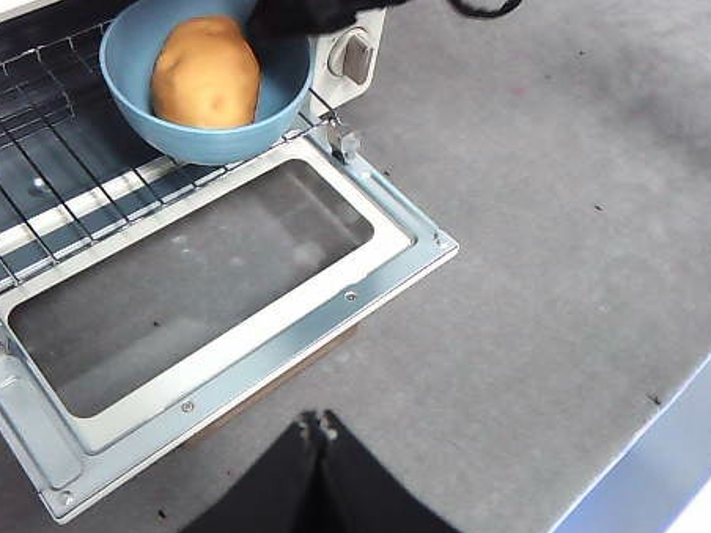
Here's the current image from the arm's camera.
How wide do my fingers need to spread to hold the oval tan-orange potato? Just about 62 mm.
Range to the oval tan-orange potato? The depth is 402 mm.
